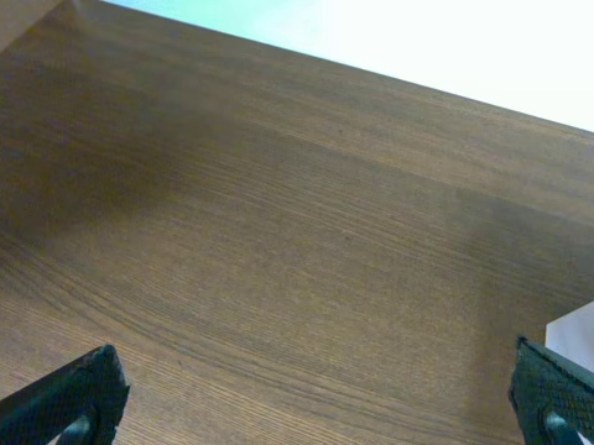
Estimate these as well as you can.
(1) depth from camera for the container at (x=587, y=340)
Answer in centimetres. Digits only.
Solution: 29.5
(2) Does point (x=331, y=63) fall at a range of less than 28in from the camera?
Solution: yes
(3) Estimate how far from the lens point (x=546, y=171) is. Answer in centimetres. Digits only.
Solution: 45.6
